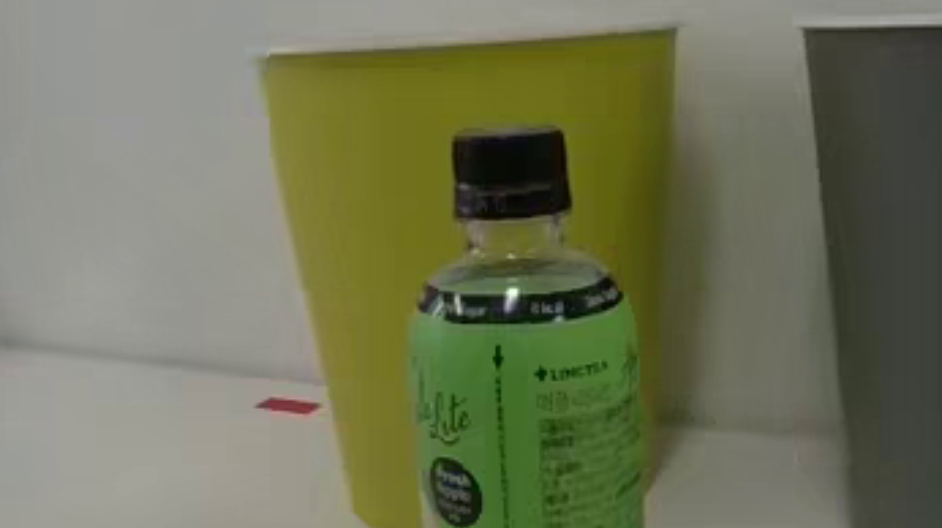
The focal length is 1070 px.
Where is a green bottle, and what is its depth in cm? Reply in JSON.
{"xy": [521, 379], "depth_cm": 26.8}
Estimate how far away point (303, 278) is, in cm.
49.3
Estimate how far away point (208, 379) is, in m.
0.739
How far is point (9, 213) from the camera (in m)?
0.798
